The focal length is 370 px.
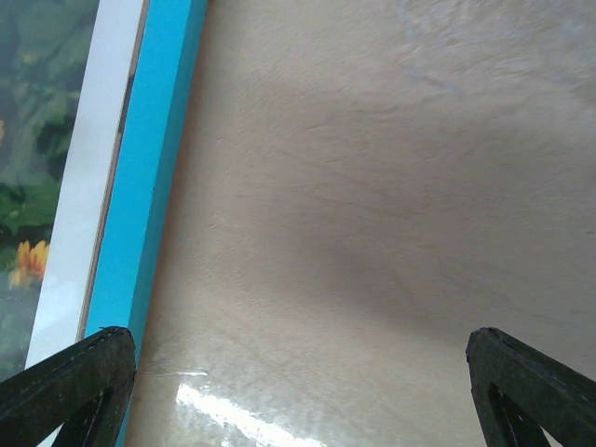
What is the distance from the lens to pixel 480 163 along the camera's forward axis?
14.2 cm

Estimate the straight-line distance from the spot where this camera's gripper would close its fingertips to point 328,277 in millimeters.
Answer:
58

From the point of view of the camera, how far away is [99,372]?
78mm

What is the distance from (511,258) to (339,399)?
0.087m

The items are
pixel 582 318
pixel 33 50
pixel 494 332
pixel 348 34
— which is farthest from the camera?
pixel 33 50

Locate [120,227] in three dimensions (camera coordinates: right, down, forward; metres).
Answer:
(-0.081, 0.003, 0.165)

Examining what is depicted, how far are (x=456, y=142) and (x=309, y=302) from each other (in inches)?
3.47

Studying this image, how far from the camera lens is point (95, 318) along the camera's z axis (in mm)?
163

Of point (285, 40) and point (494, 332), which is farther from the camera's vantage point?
point (285, 40)

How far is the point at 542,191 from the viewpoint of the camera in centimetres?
13.6

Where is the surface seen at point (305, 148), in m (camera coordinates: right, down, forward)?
(0.003, -0.032, 0.159)

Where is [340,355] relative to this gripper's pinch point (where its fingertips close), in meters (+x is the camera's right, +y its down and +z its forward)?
(0.016, 0.021, 0.052)

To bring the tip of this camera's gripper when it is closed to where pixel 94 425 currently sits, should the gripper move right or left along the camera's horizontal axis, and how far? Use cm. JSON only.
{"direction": "left", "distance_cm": 4.5}

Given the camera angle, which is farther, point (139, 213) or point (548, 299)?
point (139, 213)

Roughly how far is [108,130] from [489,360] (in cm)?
18.1

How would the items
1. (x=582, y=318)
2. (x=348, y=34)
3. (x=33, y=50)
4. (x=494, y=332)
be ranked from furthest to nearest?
(x=33, y=50) > (x=348, y=34) > (x=582, y=318) > (x=494, y=332)

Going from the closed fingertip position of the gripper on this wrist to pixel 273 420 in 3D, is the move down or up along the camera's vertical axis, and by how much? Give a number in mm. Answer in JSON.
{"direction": "down", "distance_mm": 50}

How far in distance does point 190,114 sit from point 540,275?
0.164 m

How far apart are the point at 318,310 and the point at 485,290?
0.213 ft

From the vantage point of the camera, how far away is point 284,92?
16.3cm

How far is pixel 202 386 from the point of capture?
0.160 m

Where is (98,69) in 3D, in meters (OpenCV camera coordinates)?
(-0.100, -0.076, 0.180)

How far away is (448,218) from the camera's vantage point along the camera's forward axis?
0.143 metres

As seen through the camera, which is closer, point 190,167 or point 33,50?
point 190,167

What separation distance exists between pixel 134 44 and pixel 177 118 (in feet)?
0.153

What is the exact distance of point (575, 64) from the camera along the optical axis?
5.41 inches

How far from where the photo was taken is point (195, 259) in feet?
0.546
